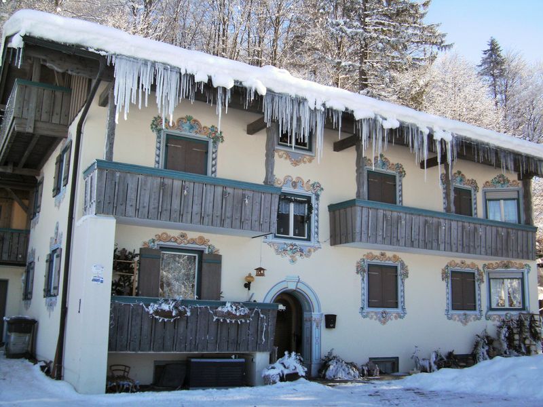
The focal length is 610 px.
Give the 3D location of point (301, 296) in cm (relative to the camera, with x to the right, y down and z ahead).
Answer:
(70, 219, 1452)

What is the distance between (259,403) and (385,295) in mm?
6560

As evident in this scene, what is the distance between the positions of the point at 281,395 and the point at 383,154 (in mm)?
7761

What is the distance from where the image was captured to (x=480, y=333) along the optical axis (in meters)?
17.0

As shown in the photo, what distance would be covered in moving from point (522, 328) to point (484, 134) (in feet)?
18.5

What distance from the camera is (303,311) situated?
14617 millimetres

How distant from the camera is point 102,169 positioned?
11.1m

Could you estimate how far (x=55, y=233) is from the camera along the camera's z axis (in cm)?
1399

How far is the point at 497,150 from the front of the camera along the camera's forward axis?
53.6 feet

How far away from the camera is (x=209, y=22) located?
93.3ft

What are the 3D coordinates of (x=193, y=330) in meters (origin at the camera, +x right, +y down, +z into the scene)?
(-1.53, 2.46, 11.95)

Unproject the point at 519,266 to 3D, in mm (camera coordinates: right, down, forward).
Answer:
(7213, 1826, 17844)

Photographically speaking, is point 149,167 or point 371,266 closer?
point 149,167

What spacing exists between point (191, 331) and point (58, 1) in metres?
17.8

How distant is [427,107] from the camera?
2828 cm

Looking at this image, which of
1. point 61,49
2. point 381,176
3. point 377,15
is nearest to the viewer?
point 61,49

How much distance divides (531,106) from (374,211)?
969 inches

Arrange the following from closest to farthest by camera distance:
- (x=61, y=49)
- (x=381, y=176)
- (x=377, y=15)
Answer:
(x=61, y=49), (x=381, y=176), (x=377, y=15)

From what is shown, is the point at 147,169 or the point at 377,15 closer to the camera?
the point at 147,169

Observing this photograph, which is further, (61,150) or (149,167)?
(61,150)

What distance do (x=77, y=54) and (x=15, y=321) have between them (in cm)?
740

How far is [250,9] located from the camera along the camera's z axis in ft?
90.5

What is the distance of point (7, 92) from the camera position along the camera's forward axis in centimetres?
1667
